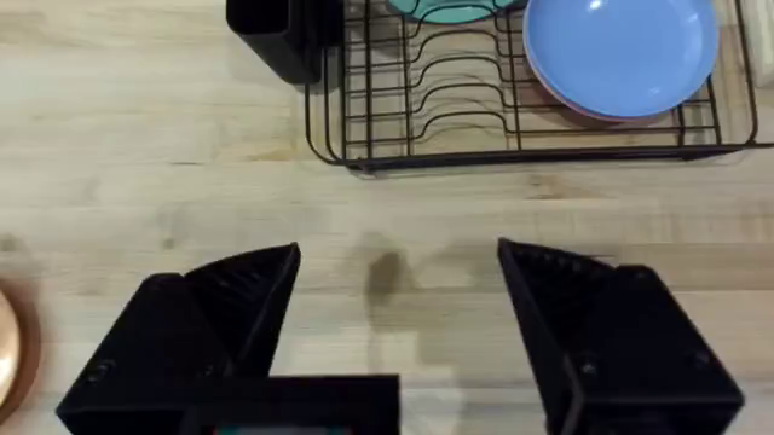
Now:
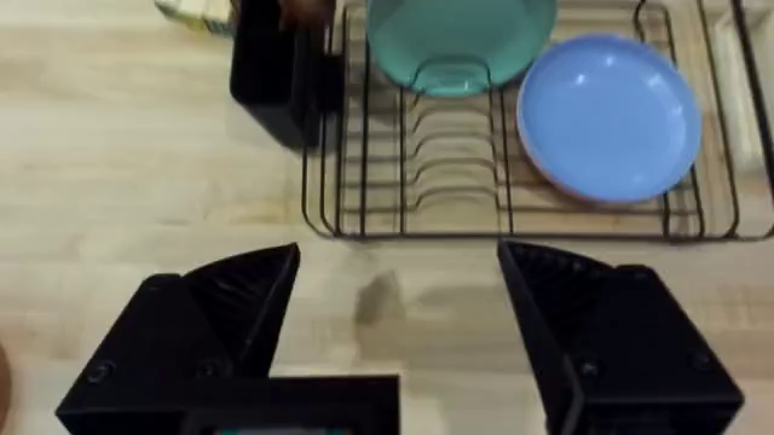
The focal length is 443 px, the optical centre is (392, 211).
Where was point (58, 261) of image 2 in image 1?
[77, 207]
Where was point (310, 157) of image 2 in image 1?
[312, 94]
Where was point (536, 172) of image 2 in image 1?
[545, 94]
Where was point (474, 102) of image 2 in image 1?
[479, 26]
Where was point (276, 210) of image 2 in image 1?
[284, 147]
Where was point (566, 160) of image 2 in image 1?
[575, 77]
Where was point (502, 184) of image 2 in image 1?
[510, 108]
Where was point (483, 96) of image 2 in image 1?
[487, 20]
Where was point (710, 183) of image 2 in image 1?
[728, 96]
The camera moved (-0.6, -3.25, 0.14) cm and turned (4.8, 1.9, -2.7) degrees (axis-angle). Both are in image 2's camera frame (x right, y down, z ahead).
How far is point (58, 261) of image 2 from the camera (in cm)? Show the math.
In image 1: (77, 207)
Lens distortion: small
Without the rotation = (77, 207) rotated by (-4.8, -1.9, 2.7) degrees = (54, 229)
Disparity in y = 229 - 261 = -32 px
Pixels from centre = 229 - 211 = 18 px
Depth = (focal length × move down - pixels from centre × move ahead) / disparity = (443 × (-3.25) - 18 × 0.14) / (-32) = (-1439.75 - 2.52) / (-32) = -1442.27 / (-32) = 45.1 cm
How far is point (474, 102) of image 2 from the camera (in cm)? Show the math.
In image 1: (479, 26)
Lens distortion: small
Without the rotation = (479, 26) rotated by (-4.8, -1.9, 2.7) degrees = (469, 73)
Disparity in y = 73 - 102 = -29 px
Pixels from centre = 73 - 211 = -138 px
Depth = (focal length × move down - pixels from centre × move ahead) / disparity = (443 × (-3.25) - (-138) × 0.14) / (-29) = (-1439.75 - (-19.32)) / (-29) = -1420.43 / (-29) = 49.0 cm
